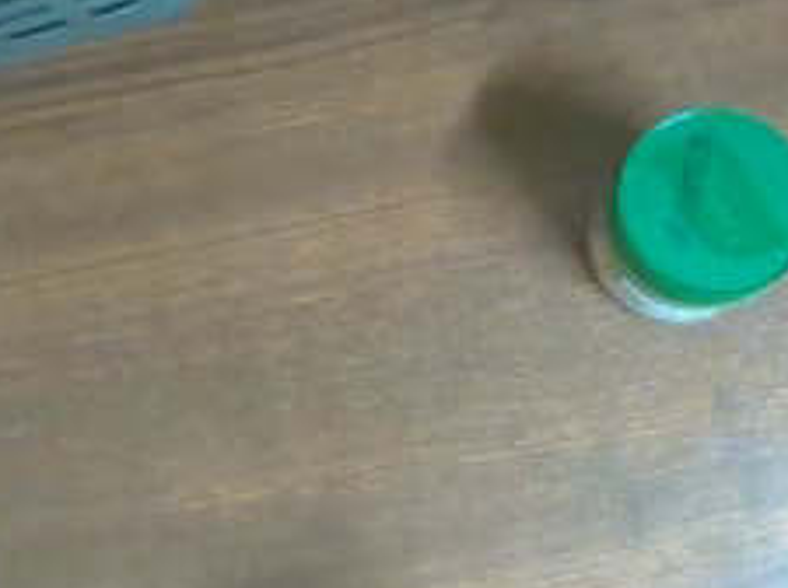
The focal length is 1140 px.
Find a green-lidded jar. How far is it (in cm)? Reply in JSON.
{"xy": [705, 218], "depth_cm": 38.3}
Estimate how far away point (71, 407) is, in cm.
48.2
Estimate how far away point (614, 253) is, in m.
0.41
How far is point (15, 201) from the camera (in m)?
0.51
